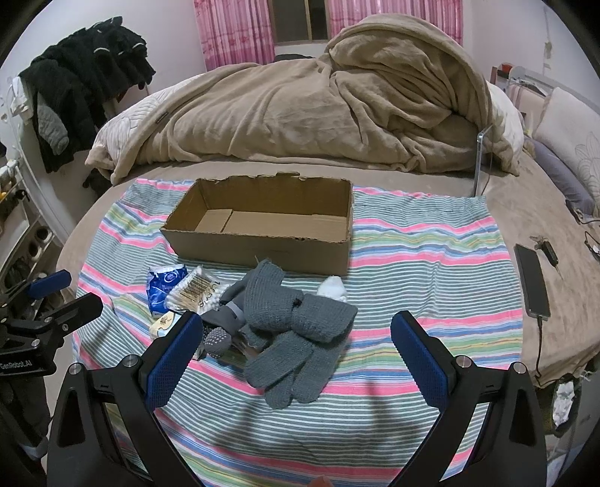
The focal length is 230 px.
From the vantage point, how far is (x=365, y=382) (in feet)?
0.578

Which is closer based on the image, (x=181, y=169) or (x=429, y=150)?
(x=429, y=150)

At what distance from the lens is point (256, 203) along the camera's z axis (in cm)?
36.5

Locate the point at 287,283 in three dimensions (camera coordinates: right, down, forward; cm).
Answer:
(-1.2, 4.6, 28.1)

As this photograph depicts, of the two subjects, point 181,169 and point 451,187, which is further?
point 181,169

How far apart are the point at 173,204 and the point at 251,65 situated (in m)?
0.599

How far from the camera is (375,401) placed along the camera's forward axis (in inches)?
6.29

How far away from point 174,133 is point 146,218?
0.898 feet

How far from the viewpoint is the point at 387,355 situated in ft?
0.641

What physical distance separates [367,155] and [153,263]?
0.483m

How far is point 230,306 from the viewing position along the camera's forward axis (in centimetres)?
21.9

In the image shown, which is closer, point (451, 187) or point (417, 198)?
point (417, 198)

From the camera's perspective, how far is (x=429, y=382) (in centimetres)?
6.6

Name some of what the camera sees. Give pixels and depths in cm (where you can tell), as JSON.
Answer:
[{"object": "open empty cardboard box", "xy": [262, 250], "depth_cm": 26.6}, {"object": "cable", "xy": [540, 340]}, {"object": "blue packet", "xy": [165, 287], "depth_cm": 26.2}]

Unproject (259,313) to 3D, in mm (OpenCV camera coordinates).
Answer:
(-32, 58, 190)

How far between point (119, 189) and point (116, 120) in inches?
9.84

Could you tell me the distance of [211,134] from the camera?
1.718 ft

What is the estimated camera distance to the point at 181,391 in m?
0.173
